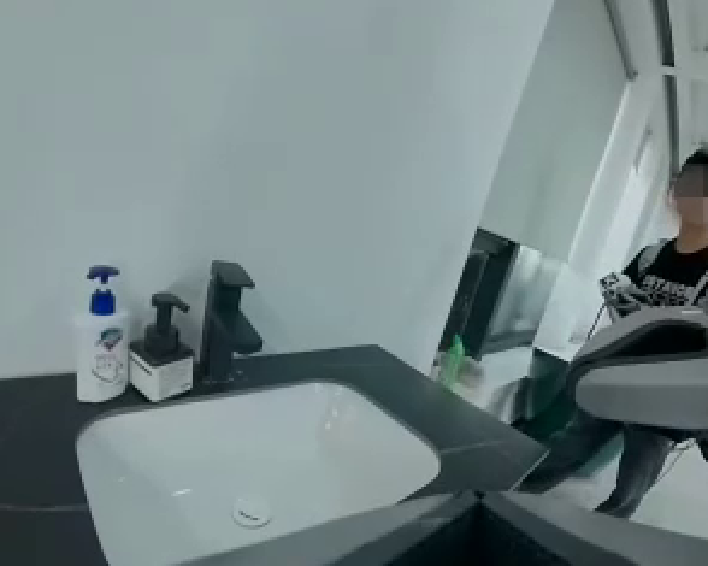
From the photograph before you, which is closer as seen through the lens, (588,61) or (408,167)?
(408,167)

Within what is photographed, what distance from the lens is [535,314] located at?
6.721ft

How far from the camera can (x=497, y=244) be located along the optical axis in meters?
1.689

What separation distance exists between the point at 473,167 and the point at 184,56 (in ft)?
2.231

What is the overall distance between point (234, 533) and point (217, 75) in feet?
1.955

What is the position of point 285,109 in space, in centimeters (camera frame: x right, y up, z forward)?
(-11.7, 27.0, 57.5)

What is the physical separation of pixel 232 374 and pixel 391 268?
40.5 centimetres

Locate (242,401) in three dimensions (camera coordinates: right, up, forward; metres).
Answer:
(-0.176, -0.174, 0.558)

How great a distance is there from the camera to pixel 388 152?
0.723m

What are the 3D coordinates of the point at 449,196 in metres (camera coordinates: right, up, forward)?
(0.224, 0.217, 0.869)

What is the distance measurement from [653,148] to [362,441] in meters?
3.419

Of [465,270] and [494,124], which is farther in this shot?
[465,270]

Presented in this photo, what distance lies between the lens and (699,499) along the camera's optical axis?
4.470 ft

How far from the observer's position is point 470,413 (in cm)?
62.4

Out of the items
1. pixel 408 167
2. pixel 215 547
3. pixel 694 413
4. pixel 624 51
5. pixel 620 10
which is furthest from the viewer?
pixel 624 51

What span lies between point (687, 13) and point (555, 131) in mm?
1215

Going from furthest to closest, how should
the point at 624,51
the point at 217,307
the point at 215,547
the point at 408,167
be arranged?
the point at 624,51
the point at 408,167
the point at 217,307
the point at 215,547

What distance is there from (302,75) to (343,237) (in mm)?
295

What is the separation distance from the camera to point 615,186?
194.3cm

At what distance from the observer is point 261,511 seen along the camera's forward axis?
0.490 meters

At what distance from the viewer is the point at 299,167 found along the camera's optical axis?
24.64 inches

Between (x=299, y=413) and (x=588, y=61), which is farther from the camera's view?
(x=588, y=61)

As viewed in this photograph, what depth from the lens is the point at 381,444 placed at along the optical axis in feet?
1.842
